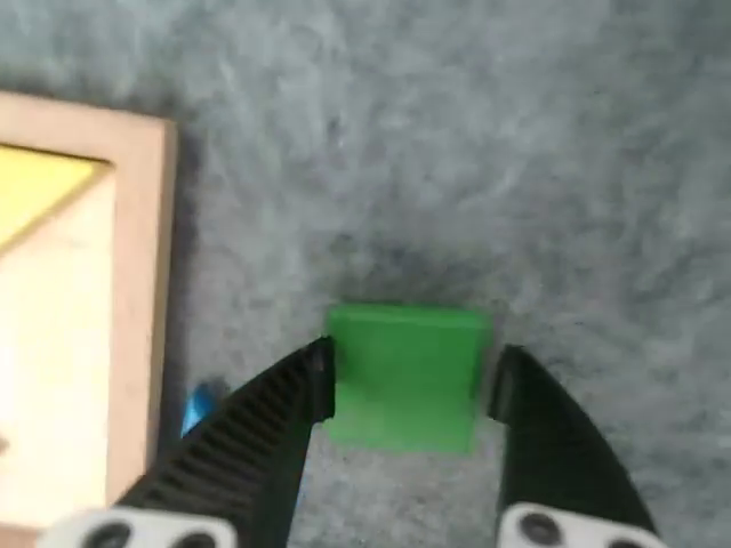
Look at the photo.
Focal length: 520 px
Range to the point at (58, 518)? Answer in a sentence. The distance between the camera and the point at (58, 518) comes out to 13.4 cm.
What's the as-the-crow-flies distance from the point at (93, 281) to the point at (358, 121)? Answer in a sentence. The vector from the point at (93, 281) to the point at (358, 121) has a length of 6.9 cm.
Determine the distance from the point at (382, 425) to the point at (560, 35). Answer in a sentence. The direct distance between the point at (382, 425) and the point at (560, 35) works out to 9.2 cm.
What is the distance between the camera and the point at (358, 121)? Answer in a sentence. The point at (358, 121) lies at roughly 10.9 cm from the camera.
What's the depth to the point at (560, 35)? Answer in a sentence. Seen from the camera, the point at (560, 35) lies at a depth of 10.5 cm.
